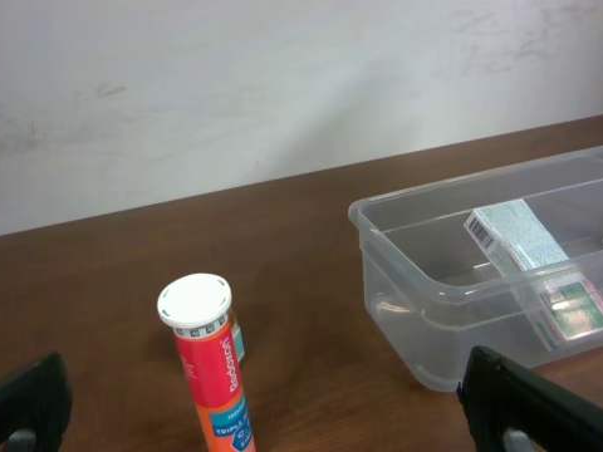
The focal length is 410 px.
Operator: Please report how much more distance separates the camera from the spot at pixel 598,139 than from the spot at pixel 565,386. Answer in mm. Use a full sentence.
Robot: Measured from the camera, the spot at pixel 598,139 sits behind the spot at pixel 565,386 by 397 mm.
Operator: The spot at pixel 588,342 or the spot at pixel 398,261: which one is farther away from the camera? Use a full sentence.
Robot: Comparing the spot at pixel 588,342 with the spot at pixel 398,261, the object at greater depth is the spot at pixel 588,342.
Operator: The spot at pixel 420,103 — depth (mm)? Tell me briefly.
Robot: The depth of the spot at pixel 420,103 is 674 mm.
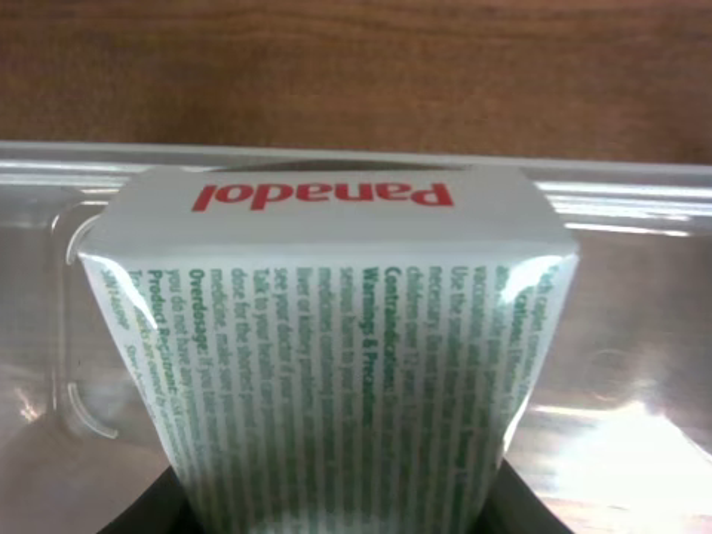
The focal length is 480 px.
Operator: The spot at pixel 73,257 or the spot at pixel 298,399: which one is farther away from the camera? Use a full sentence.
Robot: Comparing the spot at pixel 73,257 with the spot at pixel 298,399, the object at greater depth is the spot at pixel 73,257.
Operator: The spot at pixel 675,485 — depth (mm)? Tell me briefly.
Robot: The depth of the spot at pixel 675,485 is 201 mm.
